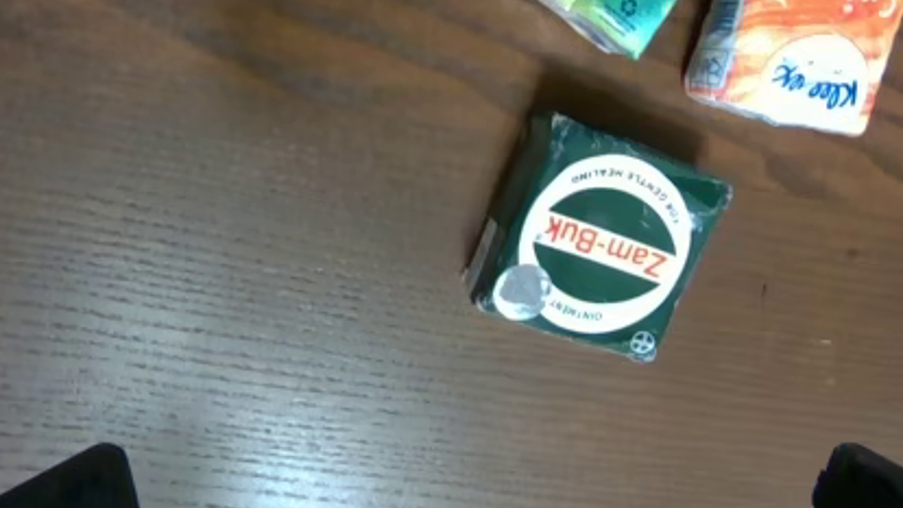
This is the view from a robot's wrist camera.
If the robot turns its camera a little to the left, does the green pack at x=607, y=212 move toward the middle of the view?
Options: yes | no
no
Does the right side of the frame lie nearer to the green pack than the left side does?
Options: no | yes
yes
